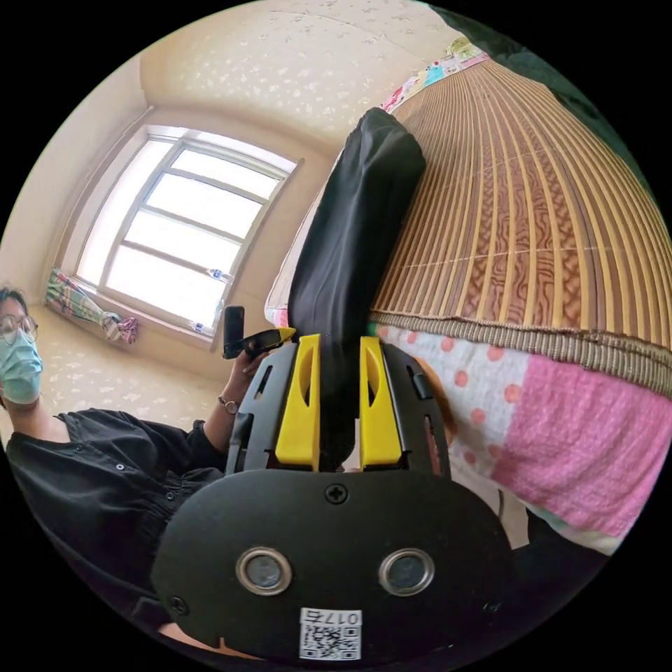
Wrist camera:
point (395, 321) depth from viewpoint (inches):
5.8
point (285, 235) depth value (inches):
58.2
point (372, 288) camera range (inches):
7.2
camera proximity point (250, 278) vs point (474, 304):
point (474, 304)
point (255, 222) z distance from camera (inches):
60.0
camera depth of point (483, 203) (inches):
3.8
